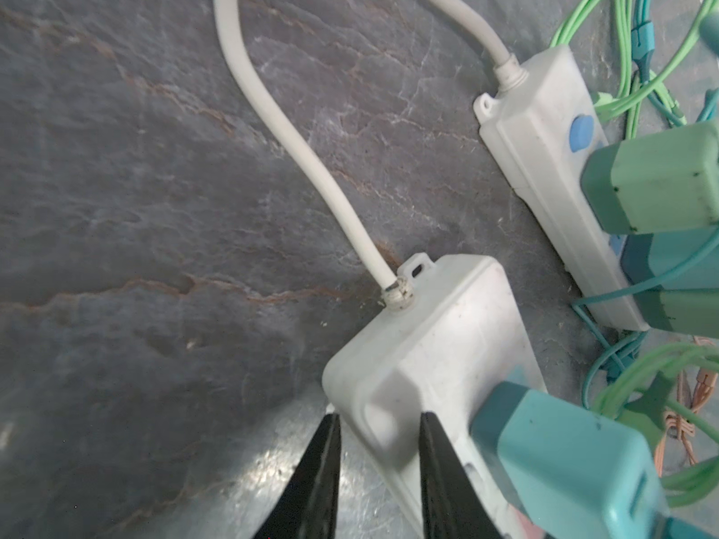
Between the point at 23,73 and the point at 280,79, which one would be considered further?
the point at 280,79

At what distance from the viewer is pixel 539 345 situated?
183 millimetres

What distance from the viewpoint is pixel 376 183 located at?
12.2 centimetres

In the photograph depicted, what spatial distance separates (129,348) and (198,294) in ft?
0.068

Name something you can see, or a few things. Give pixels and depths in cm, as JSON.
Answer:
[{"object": "power strip", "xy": [429, 336], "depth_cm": 9.8}]

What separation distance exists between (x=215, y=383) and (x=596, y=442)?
11.3 centimetres

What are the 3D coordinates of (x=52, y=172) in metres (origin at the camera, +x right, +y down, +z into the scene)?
(-0.075, -0.022, 0.078)

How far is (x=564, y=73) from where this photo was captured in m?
0.135

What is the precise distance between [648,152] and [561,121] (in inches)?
1.48

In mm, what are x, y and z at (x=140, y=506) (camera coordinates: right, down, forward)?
(-61, 62, 90)

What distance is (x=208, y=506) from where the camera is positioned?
0.098m

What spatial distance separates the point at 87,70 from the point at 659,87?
408 mm

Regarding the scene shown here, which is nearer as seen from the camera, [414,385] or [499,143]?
[414,385]

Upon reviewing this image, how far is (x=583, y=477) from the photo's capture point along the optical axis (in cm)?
7.8

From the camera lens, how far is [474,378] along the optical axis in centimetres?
11.0

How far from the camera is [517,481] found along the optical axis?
9.9cm

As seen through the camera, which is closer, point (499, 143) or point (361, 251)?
point (361, 251)

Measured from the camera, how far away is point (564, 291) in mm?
196
